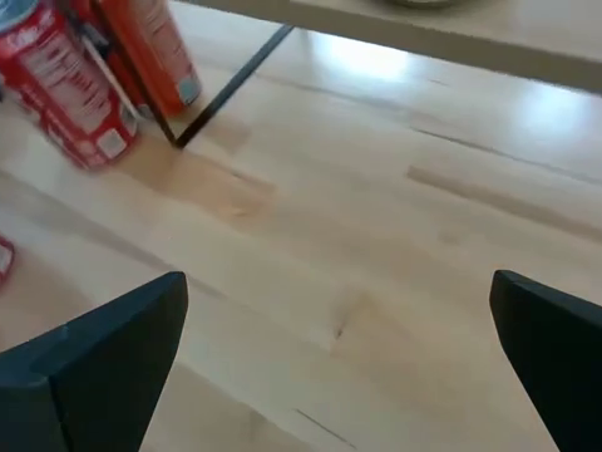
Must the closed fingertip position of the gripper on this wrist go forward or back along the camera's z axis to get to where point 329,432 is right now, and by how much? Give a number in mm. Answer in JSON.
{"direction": "forward", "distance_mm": 103}

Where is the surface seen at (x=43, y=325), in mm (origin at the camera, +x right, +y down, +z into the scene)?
(-173, 67, 275)

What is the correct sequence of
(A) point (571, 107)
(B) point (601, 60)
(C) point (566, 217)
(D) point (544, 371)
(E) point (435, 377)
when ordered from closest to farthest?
(D) point (544, 371), (B) point (601, 60), (E) point (435, 377), (C) point (566, 217), (A) point (571, 107)

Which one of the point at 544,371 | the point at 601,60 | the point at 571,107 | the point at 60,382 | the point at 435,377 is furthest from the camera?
the point at 571,107

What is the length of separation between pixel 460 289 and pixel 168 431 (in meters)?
0.18

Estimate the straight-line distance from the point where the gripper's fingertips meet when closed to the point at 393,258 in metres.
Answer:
0.15

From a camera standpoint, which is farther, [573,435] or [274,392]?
[274,392]

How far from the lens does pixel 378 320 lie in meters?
0.24

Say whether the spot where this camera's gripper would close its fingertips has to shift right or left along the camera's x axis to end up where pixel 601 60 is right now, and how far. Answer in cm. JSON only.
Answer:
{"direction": "right", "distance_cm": 7.5}

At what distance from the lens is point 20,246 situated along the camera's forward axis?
317mm

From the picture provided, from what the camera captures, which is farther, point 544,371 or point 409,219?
point 409,219

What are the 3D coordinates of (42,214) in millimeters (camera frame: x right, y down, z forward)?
(-208, -10, 331)

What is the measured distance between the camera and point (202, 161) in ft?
1.09

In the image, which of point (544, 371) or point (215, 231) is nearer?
point (544, 371)

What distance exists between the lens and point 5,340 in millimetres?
274

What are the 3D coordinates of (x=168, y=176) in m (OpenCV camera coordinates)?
(-0.106, -0.040, 0.328)

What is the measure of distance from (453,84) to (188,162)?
22.4 cm

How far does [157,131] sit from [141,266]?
133mm

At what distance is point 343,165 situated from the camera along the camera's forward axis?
0.998ft

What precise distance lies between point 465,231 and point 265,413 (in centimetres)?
16.2

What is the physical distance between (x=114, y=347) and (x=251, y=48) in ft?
1.25

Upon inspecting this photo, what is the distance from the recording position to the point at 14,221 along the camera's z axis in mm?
332

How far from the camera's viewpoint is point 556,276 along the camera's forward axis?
0.759ft

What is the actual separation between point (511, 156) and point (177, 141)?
0.26m

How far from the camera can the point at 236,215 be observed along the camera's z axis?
29.7 centimetres

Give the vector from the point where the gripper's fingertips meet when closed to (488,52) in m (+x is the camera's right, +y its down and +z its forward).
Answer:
(0.049, -0.076, 0.024)

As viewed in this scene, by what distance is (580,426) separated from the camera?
7.6 cm
